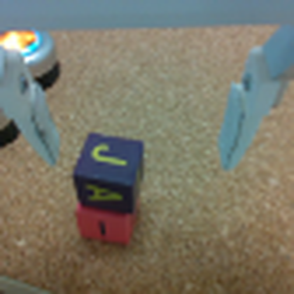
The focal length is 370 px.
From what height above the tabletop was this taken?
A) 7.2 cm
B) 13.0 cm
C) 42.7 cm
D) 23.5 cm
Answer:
D) 23.5 cm
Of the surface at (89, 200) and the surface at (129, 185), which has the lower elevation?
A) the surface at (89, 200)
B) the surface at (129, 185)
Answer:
A) the surface at (89, 200)
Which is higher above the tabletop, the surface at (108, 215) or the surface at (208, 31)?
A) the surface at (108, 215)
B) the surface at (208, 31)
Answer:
A) the surface at (108, 215)
